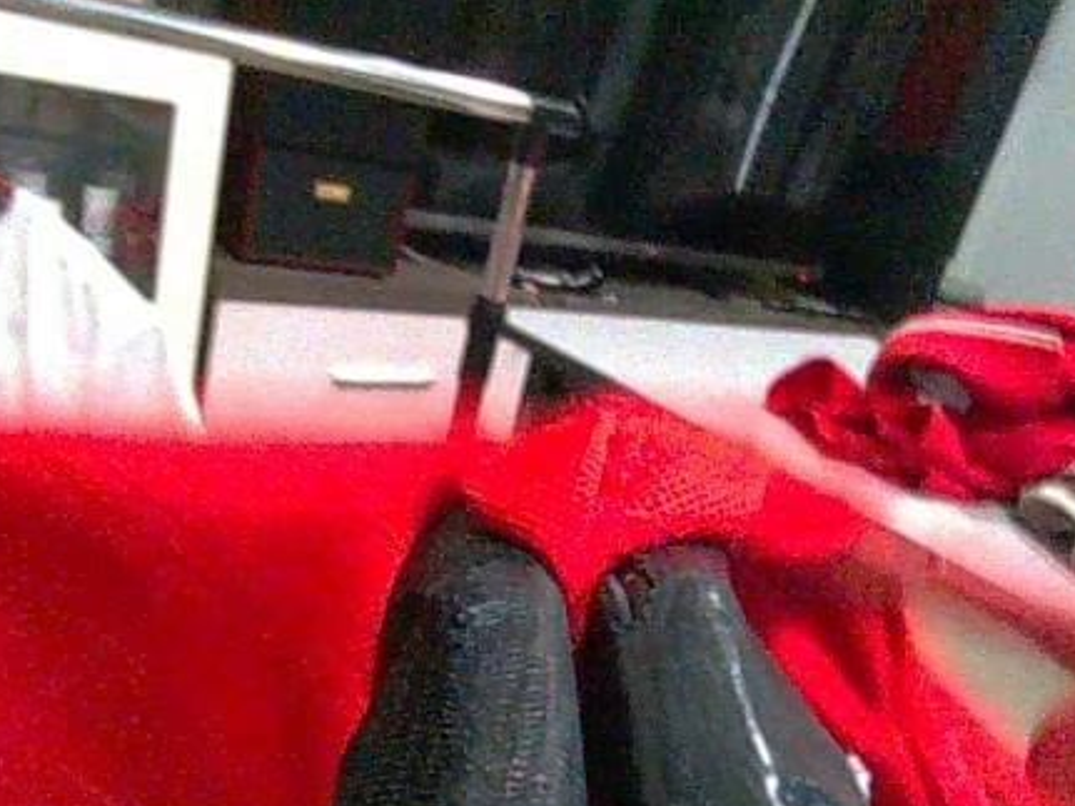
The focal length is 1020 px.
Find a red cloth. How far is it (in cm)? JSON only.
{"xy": [1041, 373], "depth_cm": 79.0}
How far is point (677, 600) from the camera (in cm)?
7.1
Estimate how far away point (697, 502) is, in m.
0.08
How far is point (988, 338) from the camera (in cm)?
79.6
